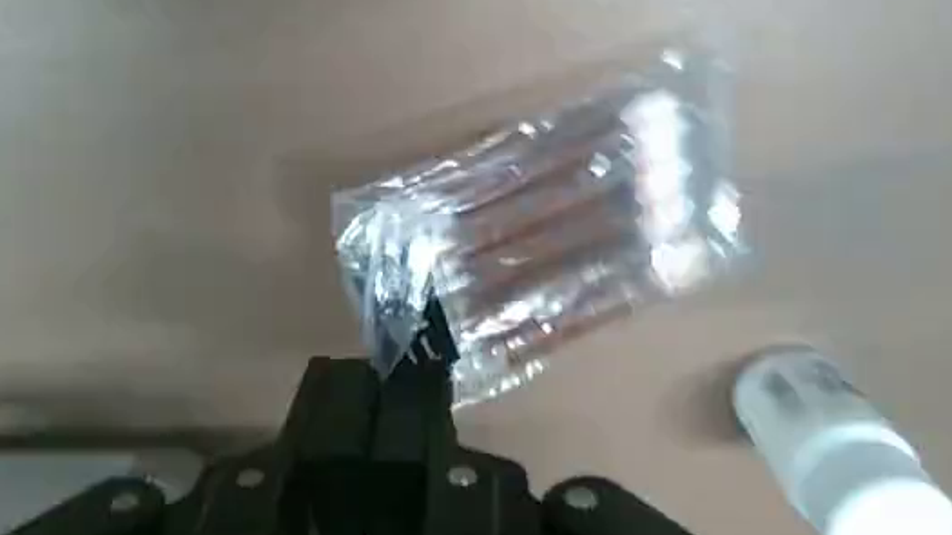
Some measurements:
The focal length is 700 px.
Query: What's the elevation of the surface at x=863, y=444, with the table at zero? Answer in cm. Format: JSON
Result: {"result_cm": 4.2}
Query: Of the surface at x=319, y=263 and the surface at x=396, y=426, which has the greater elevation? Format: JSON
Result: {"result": "surface at x=396, y=426"}
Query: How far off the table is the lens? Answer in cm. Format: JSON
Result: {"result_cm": 19.1}
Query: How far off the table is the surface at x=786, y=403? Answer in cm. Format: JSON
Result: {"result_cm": 2.0}
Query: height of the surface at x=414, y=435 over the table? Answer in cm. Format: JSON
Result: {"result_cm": 9.2}
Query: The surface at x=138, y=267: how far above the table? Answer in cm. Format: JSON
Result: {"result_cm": 0.0}
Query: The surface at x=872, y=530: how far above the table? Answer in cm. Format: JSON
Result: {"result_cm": 5.7}
